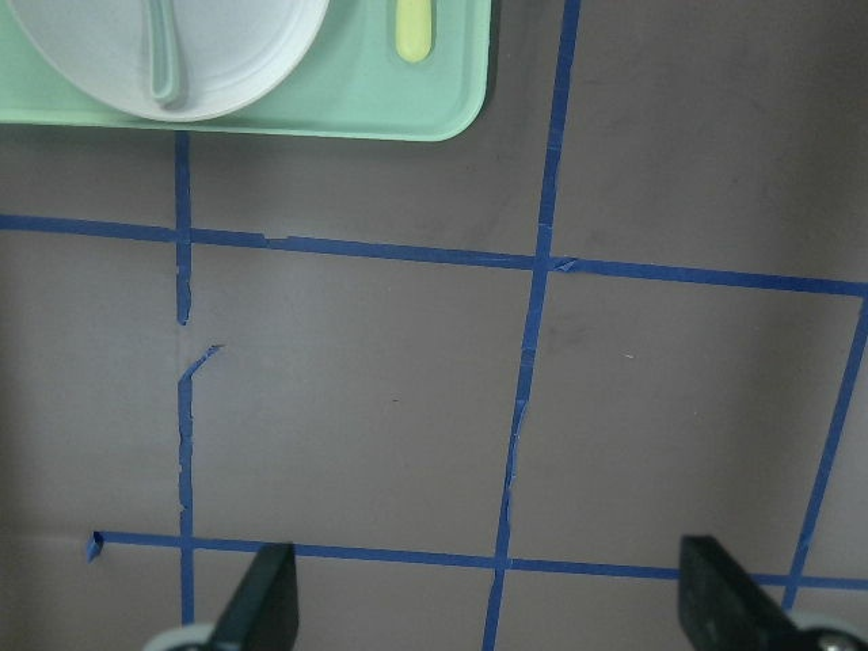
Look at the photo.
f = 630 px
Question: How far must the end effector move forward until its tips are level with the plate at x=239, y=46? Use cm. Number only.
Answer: 25.6

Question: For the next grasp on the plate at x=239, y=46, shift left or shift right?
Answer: left

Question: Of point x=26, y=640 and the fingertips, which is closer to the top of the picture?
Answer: the fingertips

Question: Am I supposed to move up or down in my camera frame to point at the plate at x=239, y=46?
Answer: up

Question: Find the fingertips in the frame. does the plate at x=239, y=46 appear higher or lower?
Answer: higher

